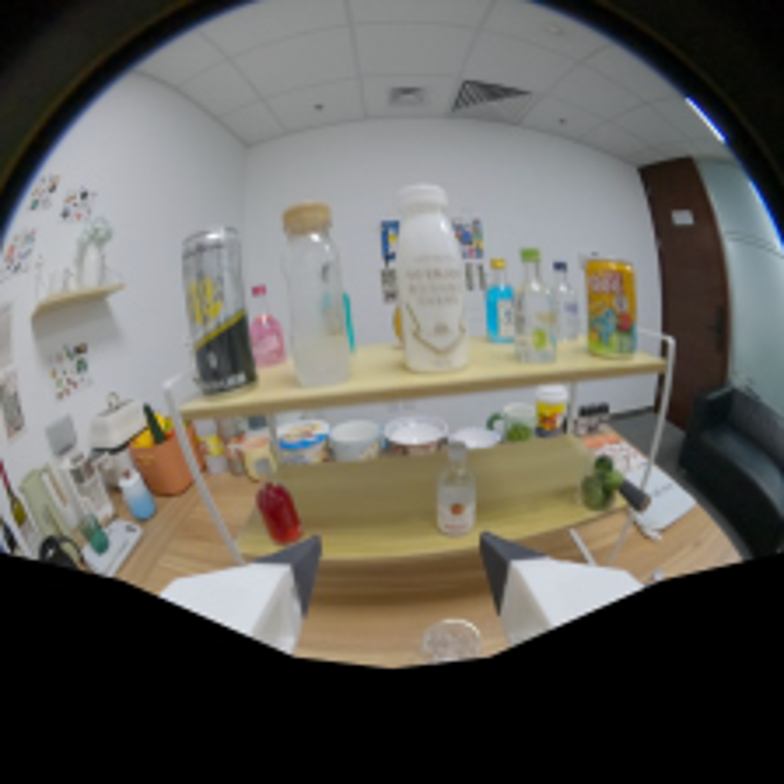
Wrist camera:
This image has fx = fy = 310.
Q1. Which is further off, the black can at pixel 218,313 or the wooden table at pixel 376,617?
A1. The wooden table.

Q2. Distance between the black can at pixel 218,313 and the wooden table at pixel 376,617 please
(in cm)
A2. 40.7 cm.

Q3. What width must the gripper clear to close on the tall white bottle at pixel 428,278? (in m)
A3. 0.050 m.

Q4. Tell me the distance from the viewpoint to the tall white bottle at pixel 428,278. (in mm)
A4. 208 mm.

